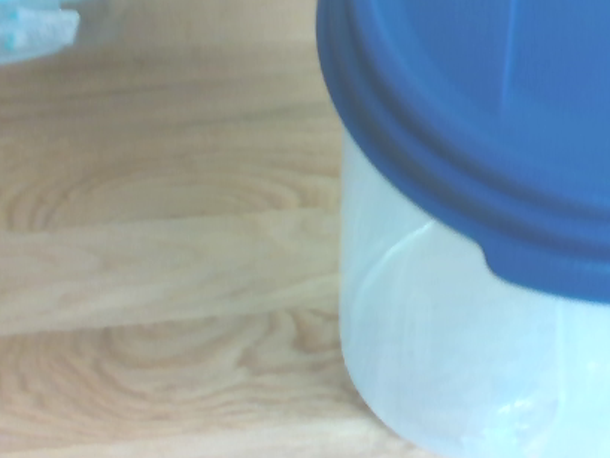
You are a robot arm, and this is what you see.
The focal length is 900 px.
Query: Depth reading at point (x=422, y=154)? In cm, please. Digits only.
Result: 18.7
Query: Distance of point (x=82, y=378) from the lens? In cm, please. Digits only.
Result: 37.7
Query: Let me know how far beyond point (x=598, y=257) point (x=472, y=436) sits along the viewing direction. In cm, please. Digits only.
Result: 15.4
Query: Does point (x=161, y=424) or point (x=531, y=79) sit farther from the camera?
Result: point (x=161, y=424)
